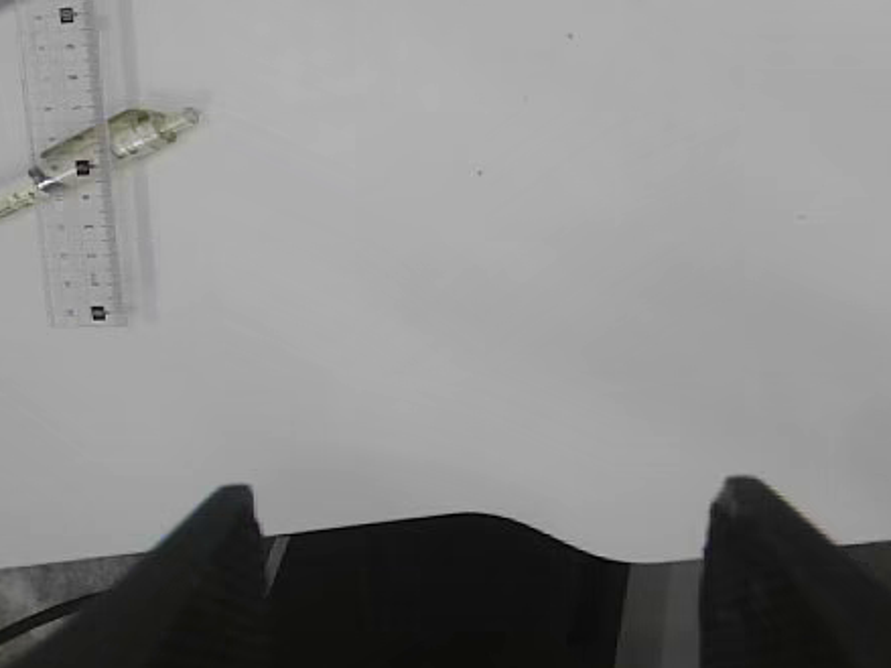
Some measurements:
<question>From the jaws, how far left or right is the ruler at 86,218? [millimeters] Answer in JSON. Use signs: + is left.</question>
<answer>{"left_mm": 131}</answer>
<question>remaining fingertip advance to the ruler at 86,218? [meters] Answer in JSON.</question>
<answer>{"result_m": 0.229}</answer>
